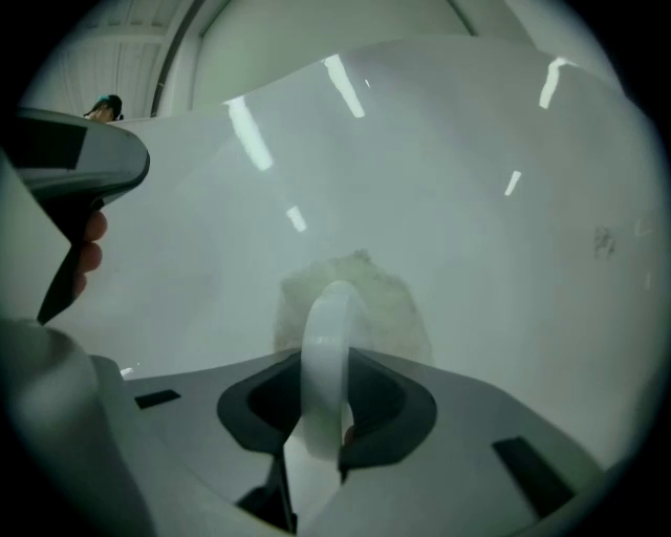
<question>Is the separation between the surface at <302, 369> and the camera under 6 cm? (yes/no)</question>
<answer>no</answer>
<question>i need the depth for the surface at <284, 367>
(Unit: cm)</question>
<answer>about 7.5 cm</answer>
